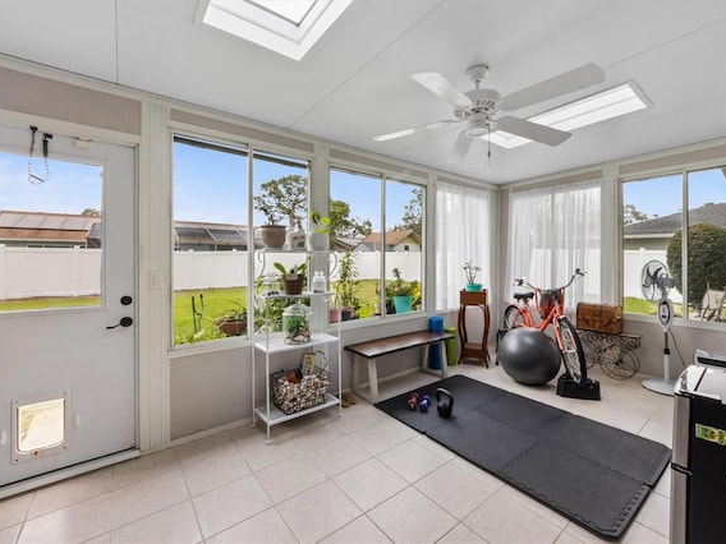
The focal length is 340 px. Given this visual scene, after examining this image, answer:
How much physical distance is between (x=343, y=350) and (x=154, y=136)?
2.41m

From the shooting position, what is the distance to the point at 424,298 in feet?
14.0

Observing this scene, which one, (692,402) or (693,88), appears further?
(693,88)

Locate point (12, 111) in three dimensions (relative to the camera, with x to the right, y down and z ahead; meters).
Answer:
(-2.03, -0.93, 2.06)

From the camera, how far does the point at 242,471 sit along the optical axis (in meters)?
2.24

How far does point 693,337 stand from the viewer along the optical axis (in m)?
3.39

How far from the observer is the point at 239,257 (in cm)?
292

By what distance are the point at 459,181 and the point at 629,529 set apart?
12.8ft

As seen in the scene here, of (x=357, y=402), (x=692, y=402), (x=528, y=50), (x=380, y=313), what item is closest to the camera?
(x=692, y=402)

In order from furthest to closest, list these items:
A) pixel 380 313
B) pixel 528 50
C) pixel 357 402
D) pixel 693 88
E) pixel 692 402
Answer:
pixel 380 313
pixel 357 402
pixel 693 88
pixel 528 50
pixel 692 402

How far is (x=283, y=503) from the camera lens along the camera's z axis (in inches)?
76.6

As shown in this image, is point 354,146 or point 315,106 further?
point 354,146

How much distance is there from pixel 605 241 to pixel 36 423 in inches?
210

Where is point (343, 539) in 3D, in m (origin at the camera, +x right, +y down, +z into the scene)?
(-0.09, 1.32, 1.69)

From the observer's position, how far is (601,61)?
1961mm

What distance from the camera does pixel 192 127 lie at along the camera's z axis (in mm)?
2631

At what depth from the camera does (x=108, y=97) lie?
7.66 feet

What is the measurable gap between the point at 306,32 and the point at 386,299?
277cm

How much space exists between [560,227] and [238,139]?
3911 millimetres

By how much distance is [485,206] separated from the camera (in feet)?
16.2

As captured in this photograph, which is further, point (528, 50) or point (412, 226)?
point (412, 226)

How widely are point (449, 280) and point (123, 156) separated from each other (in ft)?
11.8

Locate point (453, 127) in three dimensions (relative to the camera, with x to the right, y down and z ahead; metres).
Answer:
(0.79, -1.26, 2.93)
